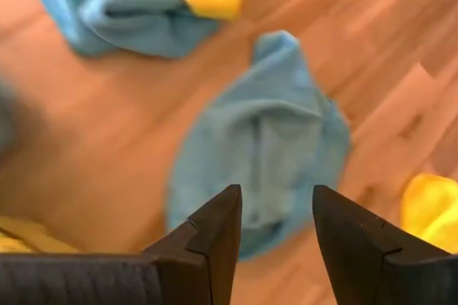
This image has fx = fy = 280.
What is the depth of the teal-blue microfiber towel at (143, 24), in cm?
28.0
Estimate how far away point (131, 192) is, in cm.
27.3
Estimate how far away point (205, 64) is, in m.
0.31
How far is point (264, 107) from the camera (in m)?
0.29
